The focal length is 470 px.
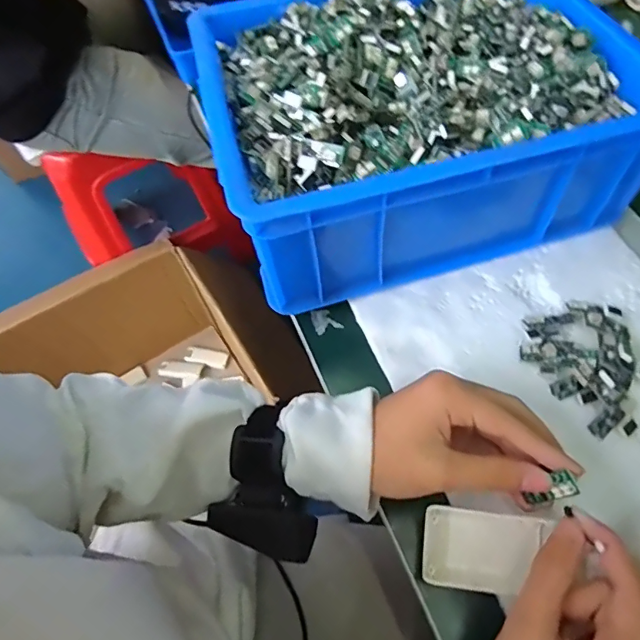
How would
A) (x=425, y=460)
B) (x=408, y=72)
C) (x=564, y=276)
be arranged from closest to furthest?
(x=425, y=460)
(x=408, y=72)
(x=564, y=276)

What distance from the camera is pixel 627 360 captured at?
1.074 ft

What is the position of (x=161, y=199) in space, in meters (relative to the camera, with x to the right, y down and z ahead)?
(-0.460, -0.355, 1.398)

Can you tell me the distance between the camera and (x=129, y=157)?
902 millimetres

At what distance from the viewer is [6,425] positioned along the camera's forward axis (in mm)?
272

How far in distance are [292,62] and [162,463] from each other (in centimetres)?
29.6

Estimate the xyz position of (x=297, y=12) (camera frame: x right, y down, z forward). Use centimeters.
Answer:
(-1.8, -26.0, 38.1)

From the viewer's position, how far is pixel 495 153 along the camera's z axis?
0.969 feet

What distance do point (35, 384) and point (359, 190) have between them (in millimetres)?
244

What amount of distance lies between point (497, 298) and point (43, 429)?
0.331 m

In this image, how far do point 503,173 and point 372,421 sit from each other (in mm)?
187

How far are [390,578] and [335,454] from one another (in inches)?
8.61

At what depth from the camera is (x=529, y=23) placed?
0.345m

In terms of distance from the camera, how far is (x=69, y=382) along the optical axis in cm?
35.5

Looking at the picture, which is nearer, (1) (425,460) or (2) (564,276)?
(1) (425,460)

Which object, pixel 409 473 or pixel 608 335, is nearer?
pixel 409 473

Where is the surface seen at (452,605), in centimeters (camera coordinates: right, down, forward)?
(9.2, 19.4, 33.1)

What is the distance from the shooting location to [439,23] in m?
0.370

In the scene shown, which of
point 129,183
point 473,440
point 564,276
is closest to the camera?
point 473,440

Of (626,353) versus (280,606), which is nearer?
(626,353)

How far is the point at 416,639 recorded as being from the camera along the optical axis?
0.409m

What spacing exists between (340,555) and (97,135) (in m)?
0.781

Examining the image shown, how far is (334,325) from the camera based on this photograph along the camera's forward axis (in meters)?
0.399
